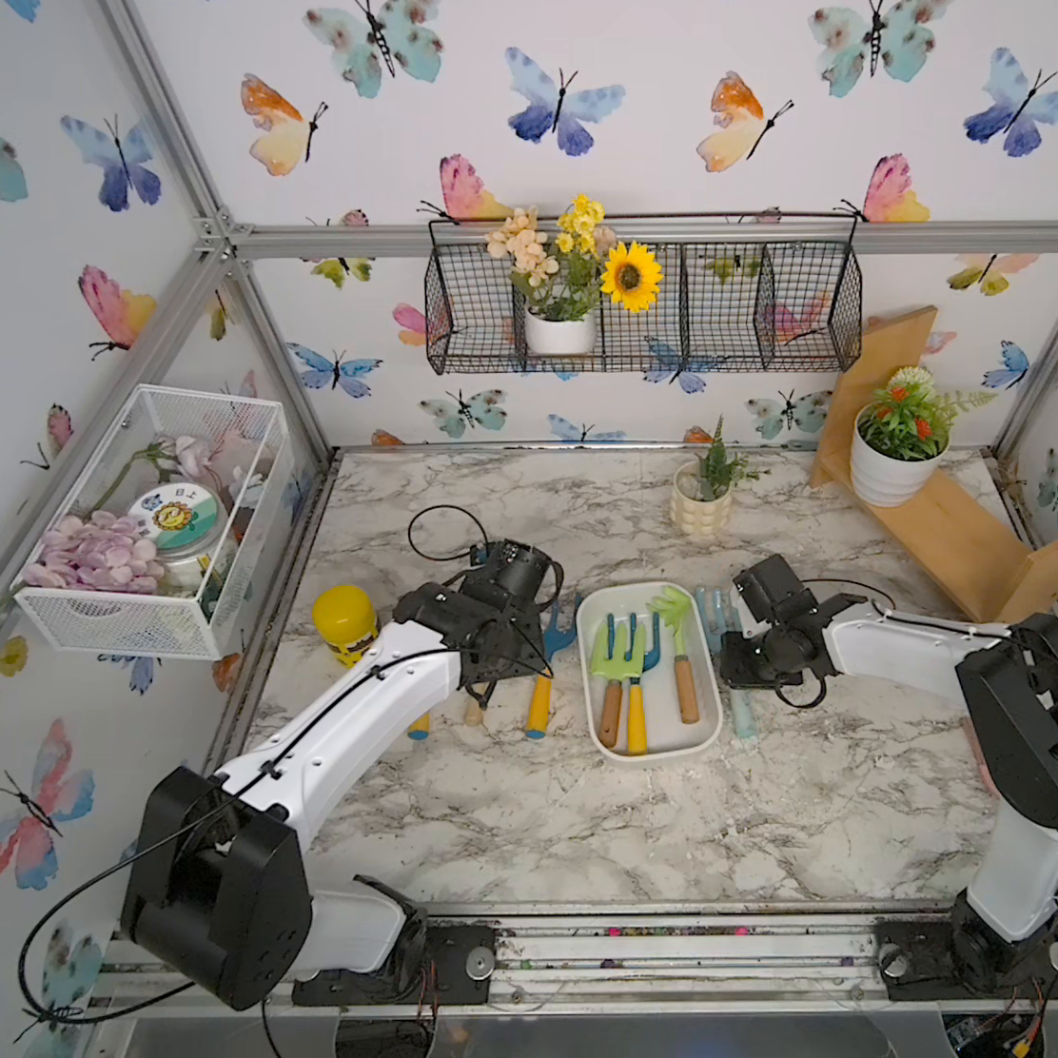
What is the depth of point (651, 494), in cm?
117.7
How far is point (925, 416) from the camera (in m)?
0.940
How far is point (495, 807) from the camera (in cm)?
86.2
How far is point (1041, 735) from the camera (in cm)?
49.2
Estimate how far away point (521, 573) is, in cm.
67.0
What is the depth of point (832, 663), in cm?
69.7
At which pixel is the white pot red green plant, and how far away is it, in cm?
(896, 447), 96.7 cm
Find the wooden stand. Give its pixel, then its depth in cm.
(958, 537), 103.3 cm
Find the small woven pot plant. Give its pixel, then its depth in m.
(701, 490), 1.044 m
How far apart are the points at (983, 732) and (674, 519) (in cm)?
65.3
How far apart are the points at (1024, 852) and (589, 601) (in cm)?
56.3
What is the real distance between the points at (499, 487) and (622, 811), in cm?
56.1
